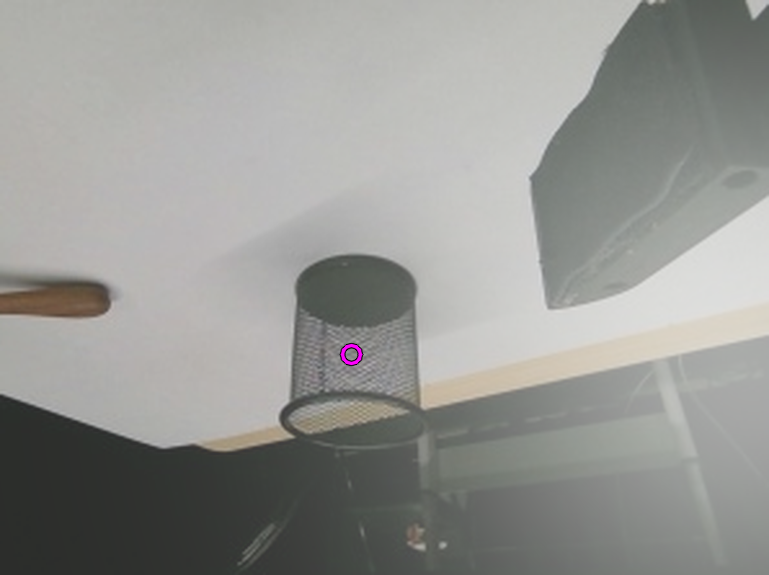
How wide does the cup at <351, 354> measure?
Measured across, the cup at <351, 354> comes to 0.075 metres.
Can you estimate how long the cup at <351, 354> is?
A ruler laid along the cup at <351, 354> would read about 0.126 metres.
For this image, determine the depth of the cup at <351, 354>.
The cup at <351, 354> is at a depth of 0.320 metres.
